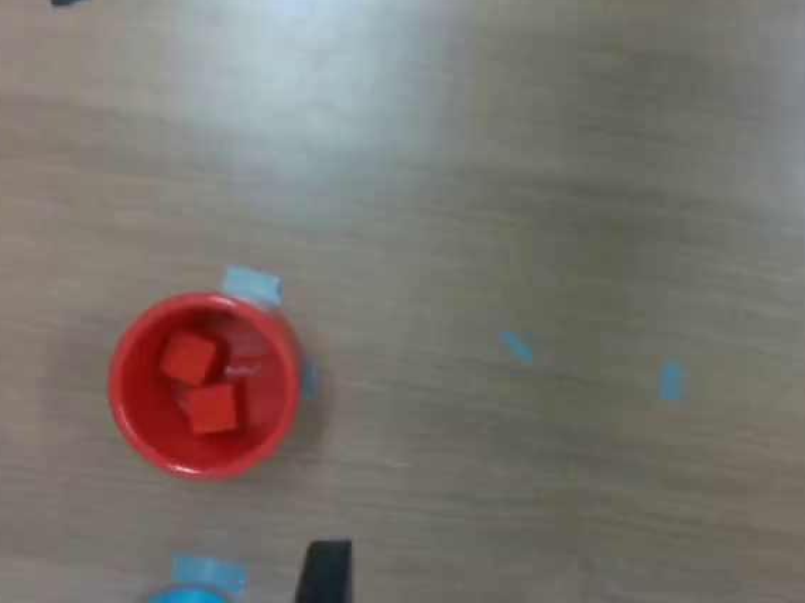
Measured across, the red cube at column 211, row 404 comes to 1.1 inches.
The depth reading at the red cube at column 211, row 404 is 18.9 inches.
